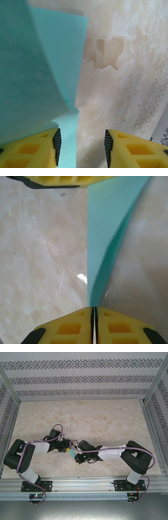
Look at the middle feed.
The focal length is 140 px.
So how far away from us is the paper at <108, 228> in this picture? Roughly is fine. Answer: I'd say 0.10 meters.
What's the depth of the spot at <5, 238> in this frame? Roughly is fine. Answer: Somewhere near 0.16 meters.
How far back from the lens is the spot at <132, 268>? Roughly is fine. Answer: Depth: 0.09 meters.
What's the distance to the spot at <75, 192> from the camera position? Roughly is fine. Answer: Close to 0.11 meters.
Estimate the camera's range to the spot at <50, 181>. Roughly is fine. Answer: Roughly 0.09 meters.
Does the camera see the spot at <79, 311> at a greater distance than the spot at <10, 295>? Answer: No
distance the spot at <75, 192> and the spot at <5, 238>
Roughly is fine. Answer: Estimated: 0.10 meters.
